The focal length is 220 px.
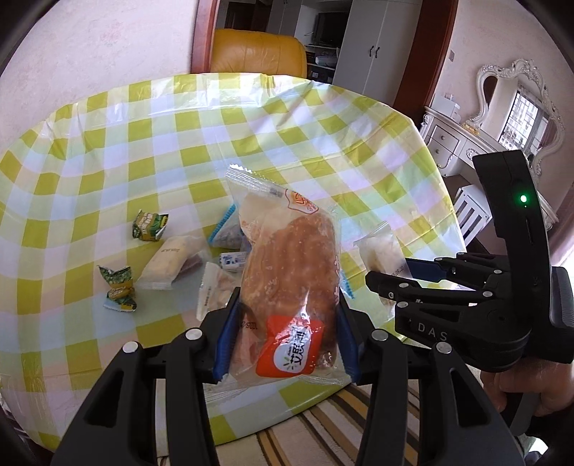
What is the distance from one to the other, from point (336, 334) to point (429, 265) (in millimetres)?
129

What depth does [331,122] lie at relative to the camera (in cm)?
49.6

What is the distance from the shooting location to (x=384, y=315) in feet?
0.798

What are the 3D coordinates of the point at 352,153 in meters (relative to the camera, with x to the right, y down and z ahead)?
(0.146, -0.193, 0.462)

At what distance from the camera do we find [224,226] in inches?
10.41

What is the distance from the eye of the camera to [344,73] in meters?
1.765

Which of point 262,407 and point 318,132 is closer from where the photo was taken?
point 262,407

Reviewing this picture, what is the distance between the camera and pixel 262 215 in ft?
0.390

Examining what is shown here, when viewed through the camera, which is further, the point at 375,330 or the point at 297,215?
the point at 297,215

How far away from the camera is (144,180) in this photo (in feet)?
1.087

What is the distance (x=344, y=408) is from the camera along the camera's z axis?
15.5 cm

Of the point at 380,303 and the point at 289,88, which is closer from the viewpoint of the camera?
the point at 380,303

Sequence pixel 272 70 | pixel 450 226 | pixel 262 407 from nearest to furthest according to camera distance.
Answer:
1. pixel 262 407
2. pixel 450 226
3. pixel 272 70

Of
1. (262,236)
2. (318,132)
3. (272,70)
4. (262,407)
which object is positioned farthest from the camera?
(272,70)

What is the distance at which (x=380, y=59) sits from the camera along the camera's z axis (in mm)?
1372

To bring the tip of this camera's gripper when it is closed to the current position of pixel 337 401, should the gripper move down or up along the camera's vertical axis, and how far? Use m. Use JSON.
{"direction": "down", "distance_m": 0.122}

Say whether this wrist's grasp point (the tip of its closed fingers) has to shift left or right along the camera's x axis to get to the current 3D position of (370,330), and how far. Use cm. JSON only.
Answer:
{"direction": "right", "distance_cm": 3.3}

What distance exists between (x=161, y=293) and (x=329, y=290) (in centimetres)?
20.1

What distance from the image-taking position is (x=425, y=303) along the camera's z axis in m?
0.107

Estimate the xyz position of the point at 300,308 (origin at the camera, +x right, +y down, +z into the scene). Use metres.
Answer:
(0.005, 0.029, 0.089)

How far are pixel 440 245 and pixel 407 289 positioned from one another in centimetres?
31.6

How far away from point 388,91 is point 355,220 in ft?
6.066

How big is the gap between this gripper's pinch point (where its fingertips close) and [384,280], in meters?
0.082

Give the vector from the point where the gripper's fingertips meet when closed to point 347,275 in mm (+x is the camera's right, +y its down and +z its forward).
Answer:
(77, 13, 146)

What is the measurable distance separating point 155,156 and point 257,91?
0.314 meters

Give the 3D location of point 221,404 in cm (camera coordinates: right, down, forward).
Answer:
(-6.0, 15.1, 15.2)

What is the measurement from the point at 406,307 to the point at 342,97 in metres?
0.581
